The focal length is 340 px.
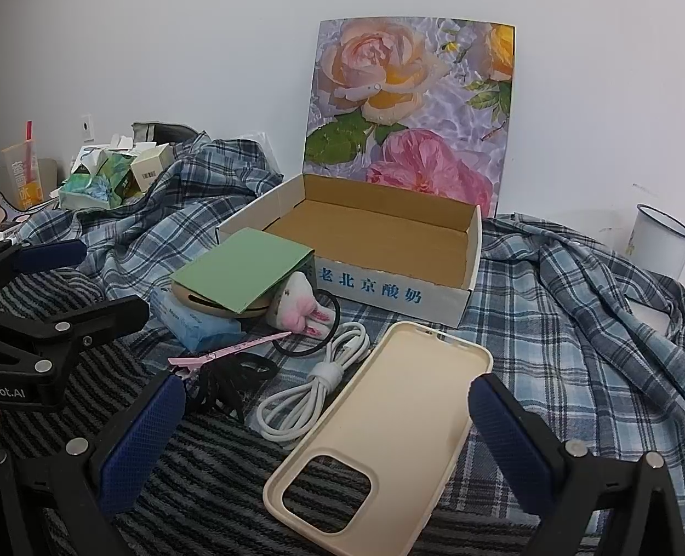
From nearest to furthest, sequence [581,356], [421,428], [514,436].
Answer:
[514,436] < [421,428] < [581,356]

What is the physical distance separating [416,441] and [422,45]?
0.46 meters

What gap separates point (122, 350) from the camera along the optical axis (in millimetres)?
192

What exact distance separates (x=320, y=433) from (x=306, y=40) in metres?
0.55

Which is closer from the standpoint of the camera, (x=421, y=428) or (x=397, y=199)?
(x=421, y=428)

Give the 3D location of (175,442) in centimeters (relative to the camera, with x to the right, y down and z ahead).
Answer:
(-8.8, 8.9, 14.9)

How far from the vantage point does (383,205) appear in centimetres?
42.0

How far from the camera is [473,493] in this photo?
0.14 m

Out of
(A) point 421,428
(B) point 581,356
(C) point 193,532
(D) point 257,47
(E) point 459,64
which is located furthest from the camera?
(D) point 257,47

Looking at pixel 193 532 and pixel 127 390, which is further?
pixel 127 390

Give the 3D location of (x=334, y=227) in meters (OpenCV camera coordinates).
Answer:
(-0.010, -0.060, 0.394)

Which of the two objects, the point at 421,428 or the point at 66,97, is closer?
the point at 421,428

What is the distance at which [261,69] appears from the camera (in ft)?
1.66

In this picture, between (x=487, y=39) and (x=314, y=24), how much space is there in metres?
0.27

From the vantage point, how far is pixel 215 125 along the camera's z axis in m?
0.60

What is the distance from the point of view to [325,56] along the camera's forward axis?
17.21 inches

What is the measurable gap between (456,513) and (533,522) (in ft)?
0.15

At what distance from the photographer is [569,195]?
416mm

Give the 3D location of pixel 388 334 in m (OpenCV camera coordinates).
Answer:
(0.029, 0.035, 0.210)

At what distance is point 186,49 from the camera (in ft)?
1.74

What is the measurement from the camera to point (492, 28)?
12.85 inches

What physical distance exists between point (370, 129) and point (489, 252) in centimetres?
23.6

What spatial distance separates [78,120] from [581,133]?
52.18 inches
